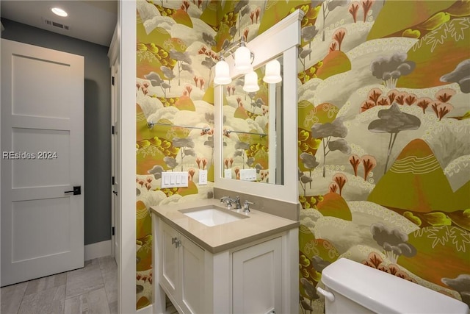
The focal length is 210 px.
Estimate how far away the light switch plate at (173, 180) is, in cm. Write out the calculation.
Edges: (160, 180), (188, 179)
True size ≈ 22.4 cm
Apparent size = √((188 − 160)² + (180 − 179)²) = 28 px
Depth = focal length × true size ÷ apparent size = 210 × 22.4 ÷ 28 = 168.0 cm
